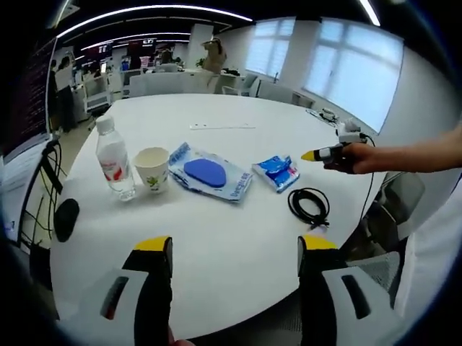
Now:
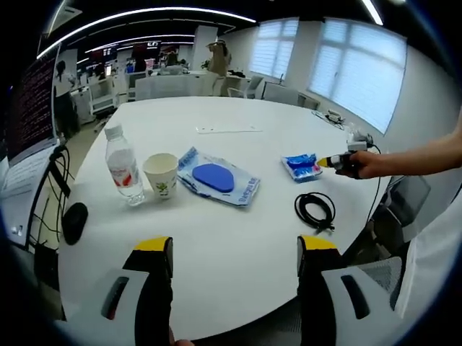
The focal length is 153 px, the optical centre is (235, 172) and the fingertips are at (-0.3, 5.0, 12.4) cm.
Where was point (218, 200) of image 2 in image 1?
[209, 195]
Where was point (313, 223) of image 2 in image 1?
[307, 218]
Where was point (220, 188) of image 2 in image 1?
[212, 183]
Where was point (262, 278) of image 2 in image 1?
[256, 275]
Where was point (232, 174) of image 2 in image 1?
[224, 169]
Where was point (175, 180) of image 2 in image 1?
[166, 175]
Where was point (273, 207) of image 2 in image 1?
[266, 203]
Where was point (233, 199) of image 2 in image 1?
[225, 194]
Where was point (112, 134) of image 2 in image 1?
[103, 127]
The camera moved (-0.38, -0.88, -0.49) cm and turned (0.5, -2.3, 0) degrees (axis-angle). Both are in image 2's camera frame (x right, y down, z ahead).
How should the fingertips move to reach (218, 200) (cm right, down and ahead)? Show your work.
Match in image 1: (209, 195)
Lens distortion: small
Corrected for the turn = (209, 195) rotated by (-0.5, 2.3, 0) degrees = (215, 196)
Disparity in y = 196 - 200 = -4 px, too small to triangulate
Depth by eye ≈ 32.6 cm
Right of the camera ≈ -3.7 cm
Down from the camera ≈ 6.1 cm
Offset = (right, down, depth) - fingertips = (-3.7, 6.1, 32.6) - (-0.3, 5.0, 12.4) = (-3.4, 1.1, 20.2) cm
If I closed now, would that point be between the fingertips? no
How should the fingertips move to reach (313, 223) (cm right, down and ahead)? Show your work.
Match in image 1: (307, 218)
Lens distortion: too large to triangulate
Depth by eye ≈ 30.7 cm
Right of the camera ≈ 18.1 cm
Down from the camera ≈ 11.8 cm
Offset = (right, down, depth) - fingertips = (18.1, 11.8, 30.7) - (-0.3, 5.0, 12.4) = (18.4, 6.8, 18.3) cm
If I closed now, would that point be between the fingertips? no
